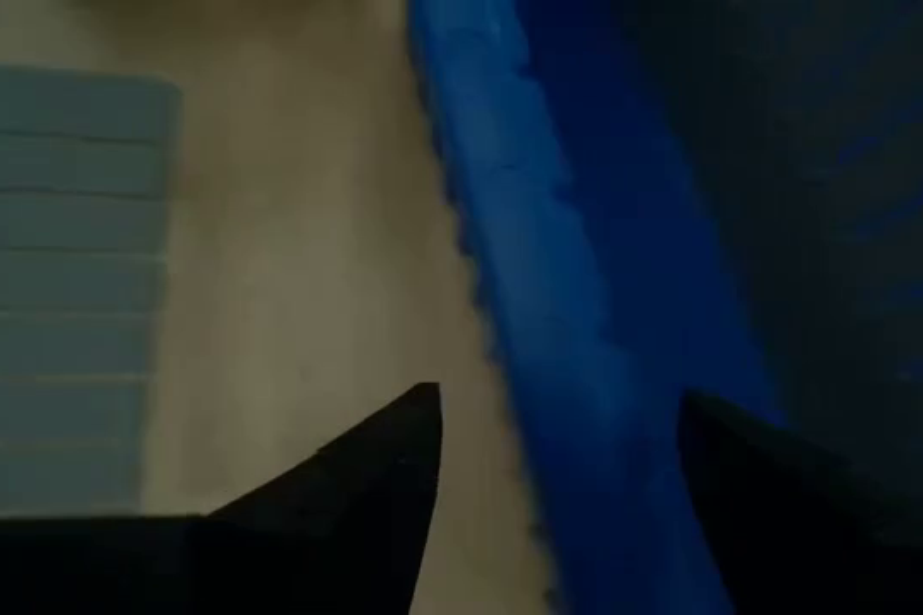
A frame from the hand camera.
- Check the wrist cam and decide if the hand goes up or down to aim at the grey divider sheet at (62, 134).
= up
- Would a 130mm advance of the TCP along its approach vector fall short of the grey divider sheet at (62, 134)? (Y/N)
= Y
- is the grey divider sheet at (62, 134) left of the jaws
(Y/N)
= Y
